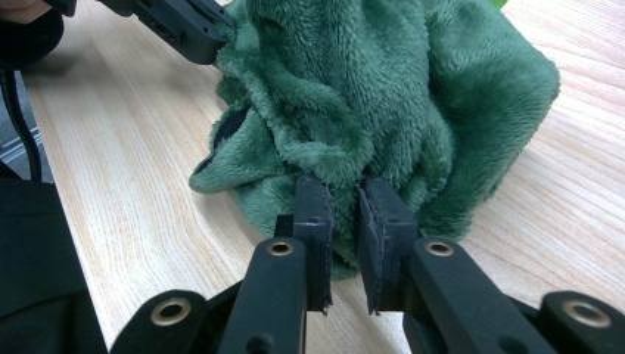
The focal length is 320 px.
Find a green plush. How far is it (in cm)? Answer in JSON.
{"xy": [398, 89], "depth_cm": 9.0}
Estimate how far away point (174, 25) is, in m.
0.157
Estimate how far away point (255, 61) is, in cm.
12.2
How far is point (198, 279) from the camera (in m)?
0.135
